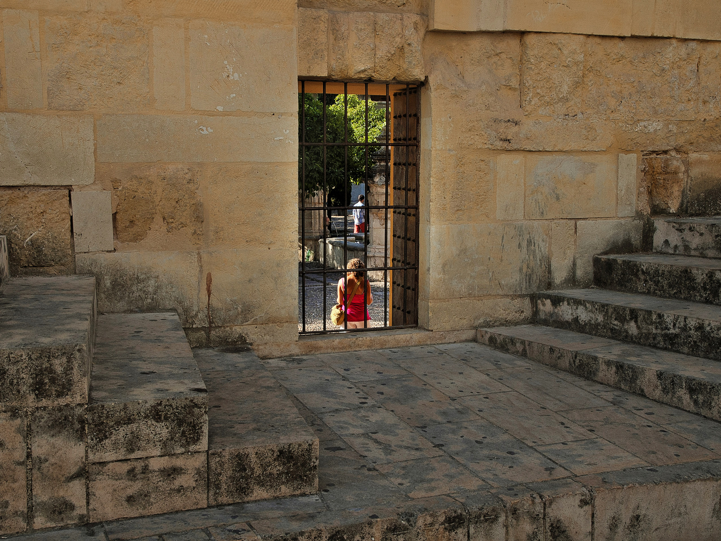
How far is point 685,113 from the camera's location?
18.1 feet

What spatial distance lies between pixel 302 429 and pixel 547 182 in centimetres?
312

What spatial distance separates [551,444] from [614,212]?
2.75 m

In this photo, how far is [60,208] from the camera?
4219 mm

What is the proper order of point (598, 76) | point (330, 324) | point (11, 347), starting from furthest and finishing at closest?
1. point (330, 324)
2. point (598, 76)
3. point (11, 347)

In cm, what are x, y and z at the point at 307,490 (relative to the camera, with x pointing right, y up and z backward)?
(-20, -85, -277)

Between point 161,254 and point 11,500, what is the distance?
214cm

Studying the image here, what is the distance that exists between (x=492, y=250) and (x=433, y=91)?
3.94ft

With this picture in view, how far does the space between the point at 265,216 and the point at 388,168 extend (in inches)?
34.4

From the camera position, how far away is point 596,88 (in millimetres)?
5285

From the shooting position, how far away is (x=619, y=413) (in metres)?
3.68

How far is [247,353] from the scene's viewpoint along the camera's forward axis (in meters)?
4.40

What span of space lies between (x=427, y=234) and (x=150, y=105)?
6.61 ft

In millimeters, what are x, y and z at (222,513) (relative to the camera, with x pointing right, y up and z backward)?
(-499, -878, -2605)

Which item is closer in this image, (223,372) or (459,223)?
(223,372)

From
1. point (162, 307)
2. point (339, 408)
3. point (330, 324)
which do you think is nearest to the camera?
point (339, 408)

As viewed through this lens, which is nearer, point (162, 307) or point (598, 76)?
point (162, 307)

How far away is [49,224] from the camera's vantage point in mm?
4207

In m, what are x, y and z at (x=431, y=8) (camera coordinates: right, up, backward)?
(0.48, 1.76, -4.83)

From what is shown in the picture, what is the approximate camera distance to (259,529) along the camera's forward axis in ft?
8.06

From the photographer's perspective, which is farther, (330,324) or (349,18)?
(330,324)

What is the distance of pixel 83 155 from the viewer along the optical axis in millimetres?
4214

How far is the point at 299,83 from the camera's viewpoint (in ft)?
16.9
